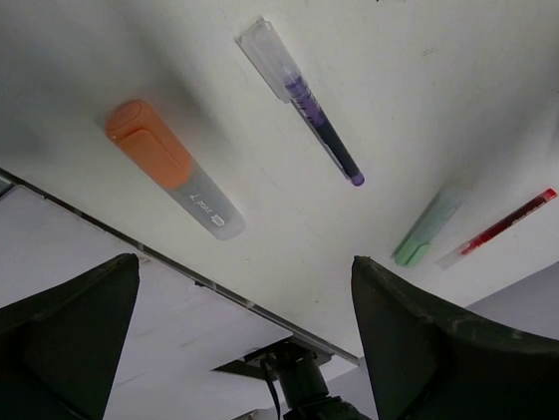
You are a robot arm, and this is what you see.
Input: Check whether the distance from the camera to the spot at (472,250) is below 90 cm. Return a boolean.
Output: True
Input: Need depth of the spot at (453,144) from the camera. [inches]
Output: Approximately 11.4 in.
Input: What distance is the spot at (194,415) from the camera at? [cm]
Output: Approximately 68.5 cm.
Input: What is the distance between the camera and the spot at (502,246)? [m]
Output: Approximately 0.523 m.
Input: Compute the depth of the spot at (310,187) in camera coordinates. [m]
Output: Approximately 0.267 m.
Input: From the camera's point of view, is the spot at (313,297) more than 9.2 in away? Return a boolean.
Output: True
